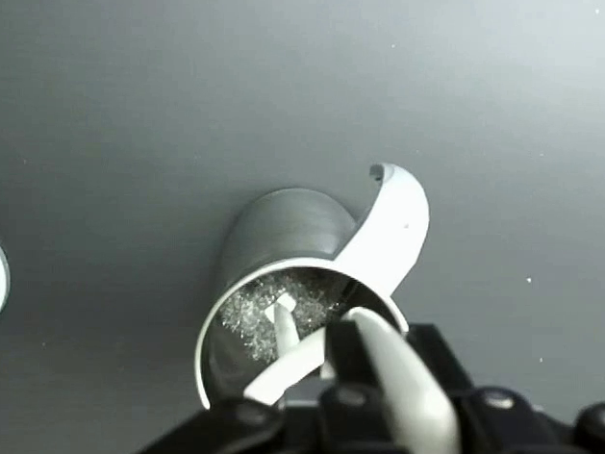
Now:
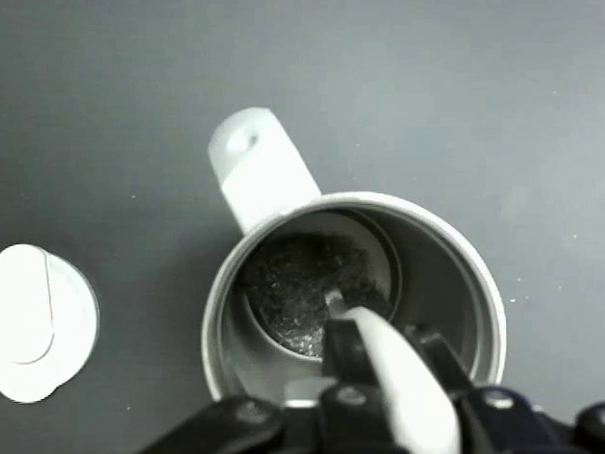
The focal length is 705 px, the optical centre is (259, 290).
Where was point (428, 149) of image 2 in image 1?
[285, 109]
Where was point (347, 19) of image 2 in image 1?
out of view
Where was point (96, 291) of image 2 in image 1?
[4, 249]
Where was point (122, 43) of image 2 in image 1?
out of view
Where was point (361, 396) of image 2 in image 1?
on the gripper
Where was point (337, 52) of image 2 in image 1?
[197, 19]
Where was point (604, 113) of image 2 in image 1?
[440, 69]
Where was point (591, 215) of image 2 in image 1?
[428, 163]
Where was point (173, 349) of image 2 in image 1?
[76, 294]
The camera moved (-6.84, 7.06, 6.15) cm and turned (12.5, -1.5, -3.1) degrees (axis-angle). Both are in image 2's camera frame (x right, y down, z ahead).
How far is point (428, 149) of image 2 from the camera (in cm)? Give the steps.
Same point in image 1: (285, 109)
Lens distortion: small
Corrected for the turn = (285, 109) rotated by (-12.5, 1.5, 3.1) degrees = (308, 269)
Shift in x = 308 − 428 = -120 px
Pixels from centre = 308 − 259 = 49 px
Depth = (focal length × move right − pixels from centre × move ahead) / shift = (705 × (-6.84) − 49 × 6.15) / (-120) = (-4822.2 − 301.35) / (-120) = -5123.55 / (-120) = 42.7 cm
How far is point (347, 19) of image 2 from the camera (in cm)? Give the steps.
Same point in image 1: out of view, so can't triangulate
Depth ≈ 43.2 cm
